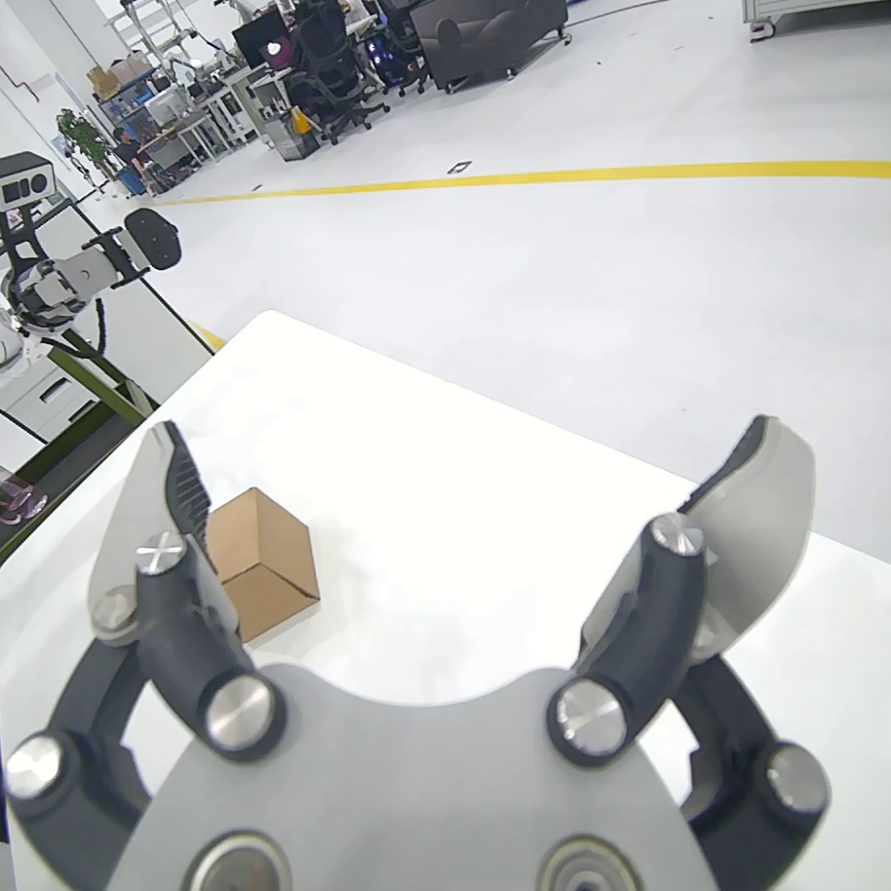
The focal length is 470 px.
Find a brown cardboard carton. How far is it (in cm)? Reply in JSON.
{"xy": [257, 543], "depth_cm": 36.4}
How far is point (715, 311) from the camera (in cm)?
122.1
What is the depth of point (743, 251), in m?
1.325
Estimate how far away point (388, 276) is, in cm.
207.7
